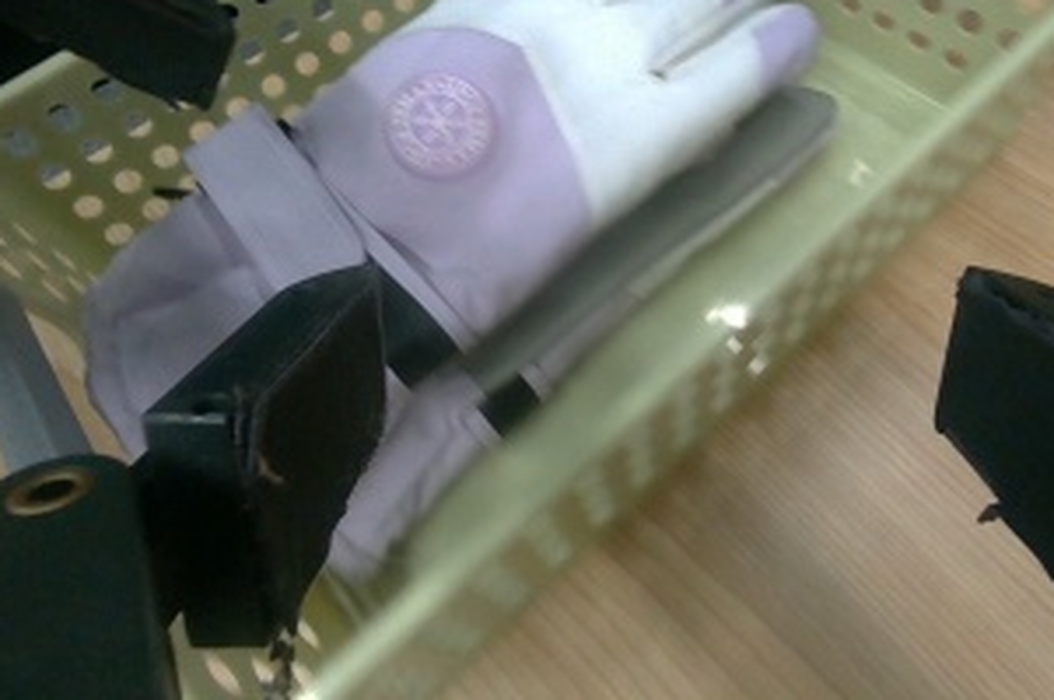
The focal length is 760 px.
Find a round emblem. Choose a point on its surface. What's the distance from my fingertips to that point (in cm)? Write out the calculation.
Where the fingertips would meet: pixel (647, 323), depth ≈ 11.2 cm
Round emblem: pixel (442, 120), depth ≈ 20.7 cm
Forward = object depth - fingertip depth = 20.7 - 11.2 = 9.5 cm
Right of the fingertips ≈ -4.8 cm
Down from the fingertips ≈ -5.0 cm
Total distance = sqrt(forward^2 + right^2 + down^2) = sqrt(9.5^2 + (-4.8)^2 + (-5.0)^2) = 11.8 cm
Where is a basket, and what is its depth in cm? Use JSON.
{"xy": [950, 8], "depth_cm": 25.1}
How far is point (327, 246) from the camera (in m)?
0.19
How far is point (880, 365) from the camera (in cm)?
23.1
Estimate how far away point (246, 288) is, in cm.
19.7
